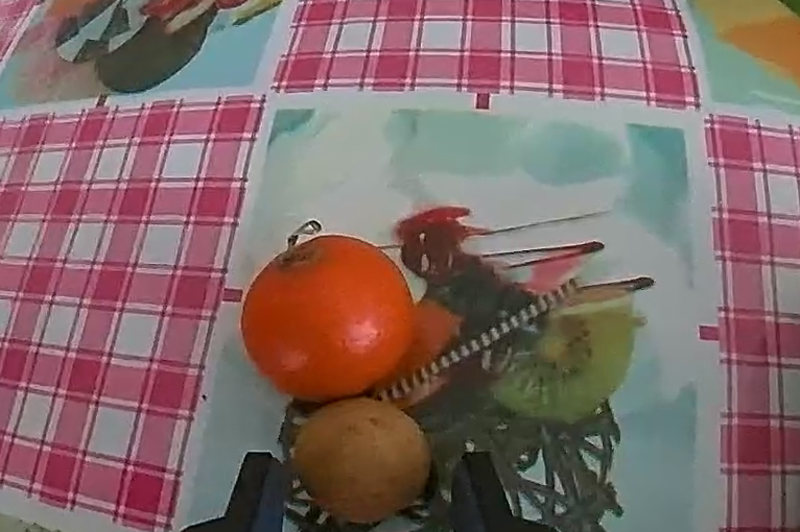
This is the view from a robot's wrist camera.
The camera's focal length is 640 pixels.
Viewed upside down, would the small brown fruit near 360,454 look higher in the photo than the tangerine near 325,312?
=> yes
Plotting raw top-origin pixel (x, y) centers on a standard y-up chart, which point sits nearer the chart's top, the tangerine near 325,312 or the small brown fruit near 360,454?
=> the small brown fruit
